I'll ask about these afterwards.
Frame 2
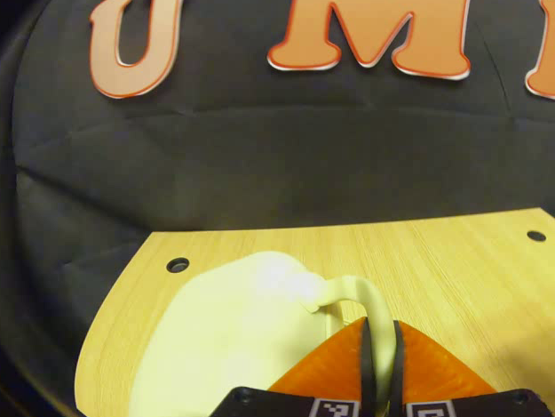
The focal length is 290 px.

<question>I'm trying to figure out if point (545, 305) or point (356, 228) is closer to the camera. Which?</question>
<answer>Point (545, 305) is the nearer one.</answer>
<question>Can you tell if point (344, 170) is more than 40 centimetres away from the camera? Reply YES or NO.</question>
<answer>YES</answer>
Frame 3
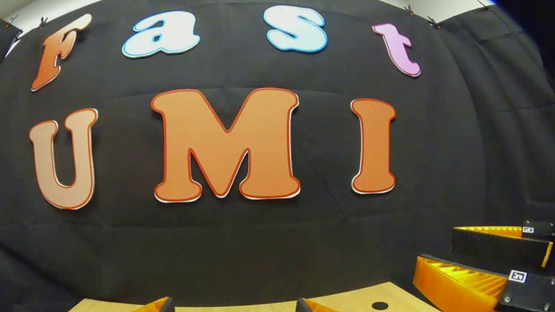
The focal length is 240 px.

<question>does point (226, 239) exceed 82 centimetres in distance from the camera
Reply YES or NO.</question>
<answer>NO</answer>
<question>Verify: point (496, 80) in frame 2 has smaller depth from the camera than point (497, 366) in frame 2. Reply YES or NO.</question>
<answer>NO</answer>
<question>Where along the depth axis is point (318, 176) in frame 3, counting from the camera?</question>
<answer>About 66.7 centimetres.</answer>
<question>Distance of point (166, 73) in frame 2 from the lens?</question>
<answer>49.8 centimetres, roughly.</answer>
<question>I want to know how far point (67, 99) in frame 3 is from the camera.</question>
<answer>I'd estimate 55.0 centimetres.</answer>
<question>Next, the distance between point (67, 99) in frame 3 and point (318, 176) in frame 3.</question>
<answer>My estimate is 85.7 centimetres.</answer>
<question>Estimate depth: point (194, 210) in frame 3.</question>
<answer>It's 60.5 centimetres away.</answer>
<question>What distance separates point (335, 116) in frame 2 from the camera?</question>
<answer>Depth: 51.5 centimetres.</answer>
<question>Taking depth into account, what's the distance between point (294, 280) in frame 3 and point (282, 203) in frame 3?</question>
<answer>Looks like 27.8 centimetres.</answer>
